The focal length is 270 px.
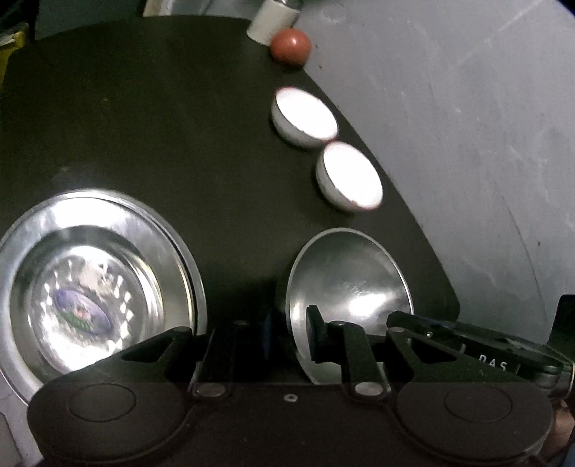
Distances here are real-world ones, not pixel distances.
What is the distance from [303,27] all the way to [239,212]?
15.66 inches

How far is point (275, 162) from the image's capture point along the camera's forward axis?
0.293 meters

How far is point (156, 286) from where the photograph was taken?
6.67 inches

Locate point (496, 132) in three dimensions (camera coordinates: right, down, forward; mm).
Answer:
(273, -151, 258)

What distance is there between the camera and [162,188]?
0.217 m

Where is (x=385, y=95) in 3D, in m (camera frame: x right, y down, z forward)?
(0.144, -0.232, 0.350)

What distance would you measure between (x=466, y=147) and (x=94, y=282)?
0.443 m

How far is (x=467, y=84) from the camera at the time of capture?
0.837ft

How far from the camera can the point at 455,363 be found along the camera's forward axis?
0.065 metres

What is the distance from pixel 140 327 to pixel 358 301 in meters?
0.161

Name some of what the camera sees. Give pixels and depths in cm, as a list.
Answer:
- dark counter [161, 125]: 23.7 cm
- red ball [290, 45]: 34.8 cm
- white canister [271, 19]: 34.7 cm

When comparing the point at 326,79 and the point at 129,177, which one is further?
the point at 326,79

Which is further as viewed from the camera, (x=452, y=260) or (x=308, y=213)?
(x=452, y=260)

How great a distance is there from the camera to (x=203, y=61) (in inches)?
11.97

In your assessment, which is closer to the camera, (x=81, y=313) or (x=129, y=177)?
(x=81, y=313)

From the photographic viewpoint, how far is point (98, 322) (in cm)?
14.8

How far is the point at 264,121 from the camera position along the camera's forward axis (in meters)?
0.311

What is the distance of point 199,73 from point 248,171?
0.571 feet
